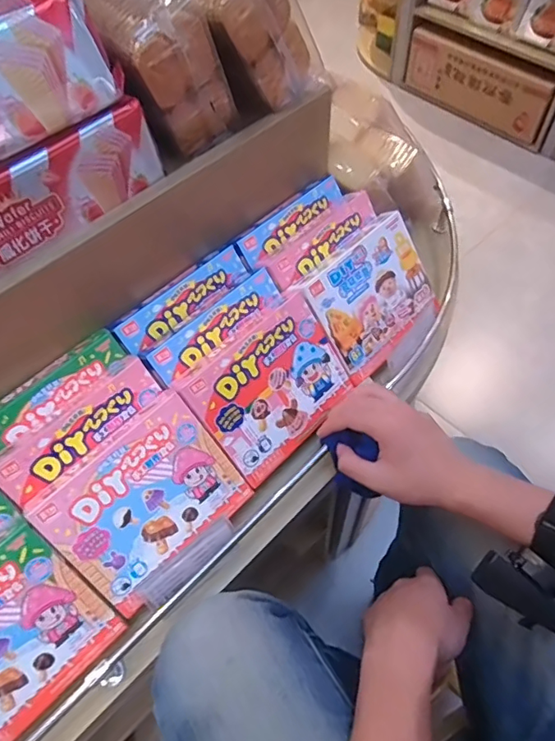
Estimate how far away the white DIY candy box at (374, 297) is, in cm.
55.0
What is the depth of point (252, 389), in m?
0.48
